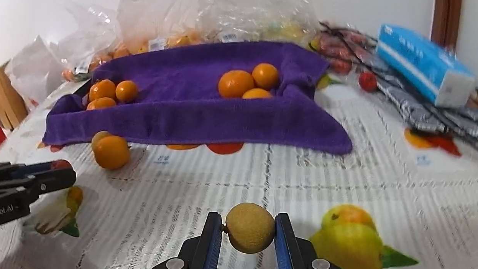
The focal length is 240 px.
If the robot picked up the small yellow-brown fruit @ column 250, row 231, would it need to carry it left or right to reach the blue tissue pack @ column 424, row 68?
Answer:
right
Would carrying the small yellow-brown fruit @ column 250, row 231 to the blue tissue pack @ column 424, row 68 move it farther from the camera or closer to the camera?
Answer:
farther
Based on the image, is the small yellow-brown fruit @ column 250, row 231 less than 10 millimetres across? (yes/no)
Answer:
no
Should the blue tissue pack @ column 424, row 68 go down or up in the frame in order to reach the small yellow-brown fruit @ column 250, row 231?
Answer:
down
